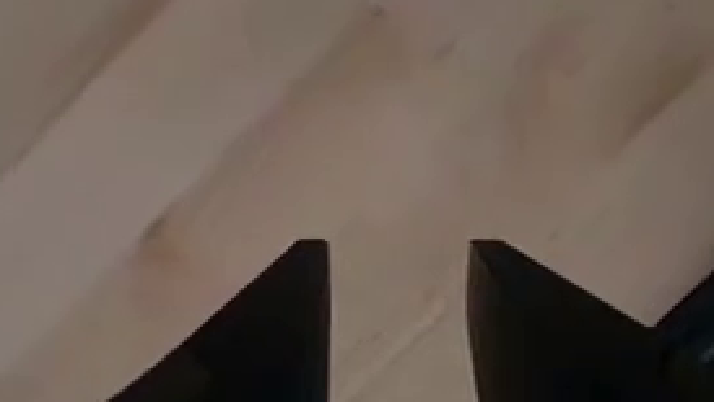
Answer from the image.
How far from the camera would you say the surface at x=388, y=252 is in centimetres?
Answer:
28.7
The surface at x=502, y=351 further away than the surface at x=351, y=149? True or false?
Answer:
false
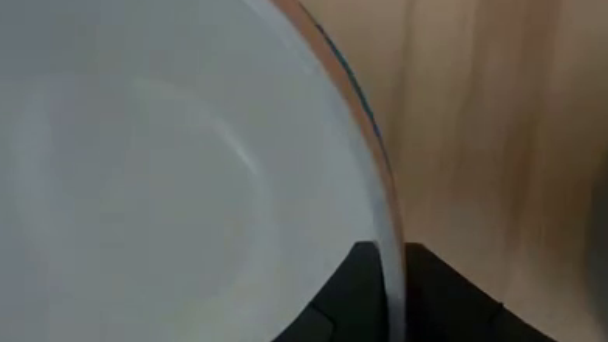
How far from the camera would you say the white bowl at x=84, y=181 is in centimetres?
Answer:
13.4
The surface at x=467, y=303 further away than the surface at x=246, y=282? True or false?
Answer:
false
